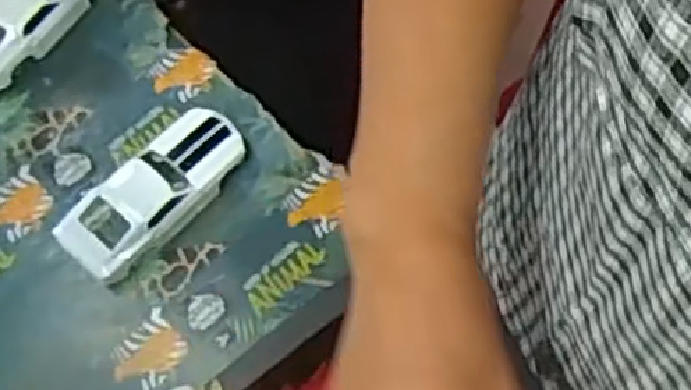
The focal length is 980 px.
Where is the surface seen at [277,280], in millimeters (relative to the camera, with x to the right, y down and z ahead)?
(-43, 56, 645)

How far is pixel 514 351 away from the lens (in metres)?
0.50

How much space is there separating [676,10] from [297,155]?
1.624ft

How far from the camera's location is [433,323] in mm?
360

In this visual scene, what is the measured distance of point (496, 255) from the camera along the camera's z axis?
19.77 inches

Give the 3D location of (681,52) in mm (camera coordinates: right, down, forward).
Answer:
(68, -29, 190)

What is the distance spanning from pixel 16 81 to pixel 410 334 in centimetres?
44.5

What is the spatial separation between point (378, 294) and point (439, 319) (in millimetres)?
27

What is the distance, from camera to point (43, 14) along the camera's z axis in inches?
27.49

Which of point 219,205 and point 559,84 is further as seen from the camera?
point 219,205

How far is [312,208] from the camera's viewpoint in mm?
659

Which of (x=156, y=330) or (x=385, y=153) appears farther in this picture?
(x=156, y=330)

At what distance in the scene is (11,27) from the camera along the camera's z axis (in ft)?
2.29

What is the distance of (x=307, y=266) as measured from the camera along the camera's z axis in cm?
64.7

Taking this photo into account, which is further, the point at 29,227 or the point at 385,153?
the point at 29,227

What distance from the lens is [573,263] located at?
36.2 centimetres

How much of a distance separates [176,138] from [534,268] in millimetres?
319

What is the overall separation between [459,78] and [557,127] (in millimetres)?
45

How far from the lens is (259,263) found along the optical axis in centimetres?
65.2

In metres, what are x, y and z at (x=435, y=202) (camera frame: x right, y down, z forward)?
(0.036, 0.003, 0.385)

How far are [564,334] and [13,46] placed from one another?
0.47 meters
